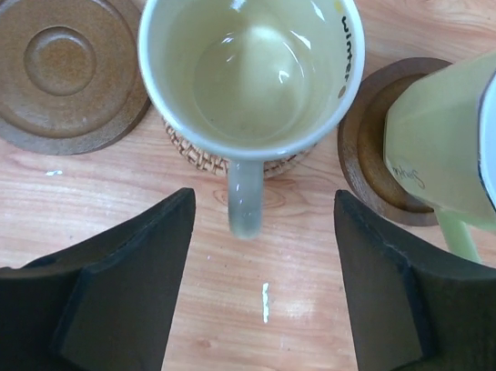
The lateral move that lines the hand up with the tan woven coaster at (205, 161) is 4 cm to the left.
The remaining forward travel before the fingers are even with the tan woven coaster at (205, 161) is 6 cm.
